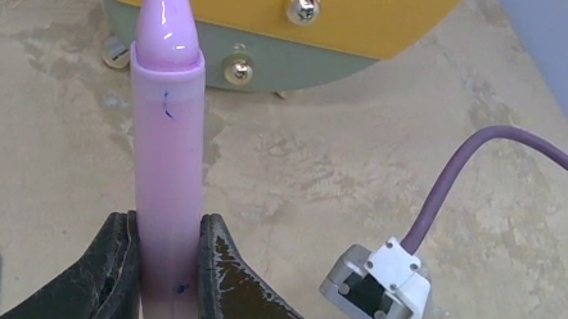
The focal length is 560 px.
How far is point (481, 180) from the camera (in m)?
0.549
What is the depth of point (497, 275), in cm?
49.9
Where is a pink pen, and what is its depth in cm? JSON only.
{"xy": [166, 57], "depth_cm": 10.4}
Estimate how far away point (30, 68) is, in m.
0.395
